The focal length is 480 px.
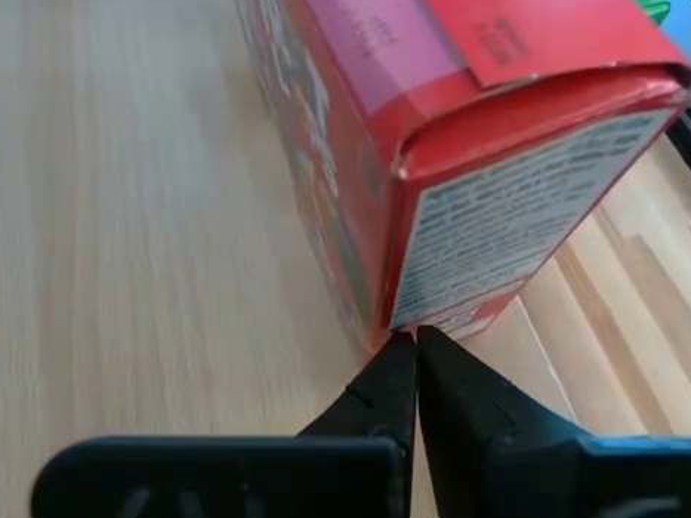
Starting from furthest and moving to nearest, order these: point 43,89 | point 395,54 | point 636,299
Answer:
point 636,299 > point 43,89 > point 395,54

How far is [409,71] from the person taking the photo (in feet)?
0.19

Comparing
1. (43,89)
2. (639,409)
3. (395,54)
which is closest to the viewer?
(395,54)

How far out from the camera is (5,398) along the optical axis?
0.529 feet

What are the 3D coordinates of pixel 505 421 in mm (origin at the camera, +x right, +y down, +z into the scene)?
(21, 21, 62)

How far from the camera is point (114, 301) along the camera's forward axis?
0.573ft

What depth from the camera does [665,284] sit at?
12.86 inches

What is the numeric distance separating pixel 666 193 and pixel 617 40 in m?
0.37

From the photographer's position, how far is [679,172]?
364mm

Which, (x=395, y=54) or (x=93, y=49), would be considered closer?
(x=395, y=54)

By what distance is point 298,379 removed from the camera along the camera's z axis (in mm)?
162

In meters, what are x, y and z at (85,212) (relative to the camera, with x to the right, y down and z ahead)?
(-0.100, -0.018, 0.190)

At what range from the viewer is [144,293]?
0.577 feet

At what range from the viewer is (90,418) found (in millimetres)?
158

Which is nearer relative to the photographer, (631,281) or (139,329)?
(139,329)

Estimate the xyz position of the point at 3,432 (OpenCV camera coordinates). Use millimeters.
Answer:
(-109, 55, 157)

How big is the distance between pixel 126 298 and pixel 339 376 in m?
0.08

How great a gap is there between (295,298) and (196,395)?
4.6cm

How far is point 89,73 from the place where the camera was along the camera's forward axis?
0.22 meters

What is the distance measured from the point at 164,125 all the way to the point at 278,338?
106 millimetres

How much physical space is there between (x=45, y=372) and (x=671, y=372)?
0.34 meters

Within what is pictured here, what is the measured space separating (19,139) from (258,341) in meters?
0.13

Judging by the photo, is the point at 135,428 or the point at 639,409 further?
the point at 639,409
